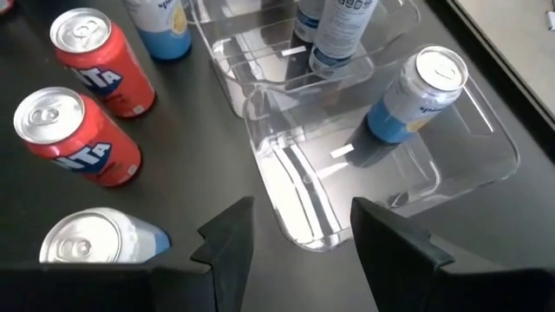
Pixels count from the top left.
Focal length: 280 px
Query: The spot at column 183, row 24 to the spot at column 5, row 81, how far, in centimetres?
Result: 25.3
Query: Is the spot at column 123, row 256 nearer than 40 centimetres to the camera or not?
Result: yes
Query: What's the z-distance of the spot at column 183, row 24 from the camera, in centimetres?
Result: 37.4
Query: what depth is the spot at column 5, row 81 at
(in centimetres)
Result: 37.8
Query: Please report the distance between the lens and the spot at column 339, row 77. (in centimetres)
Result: 41.3
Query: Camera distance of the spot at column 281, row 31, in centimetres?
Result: 44.7
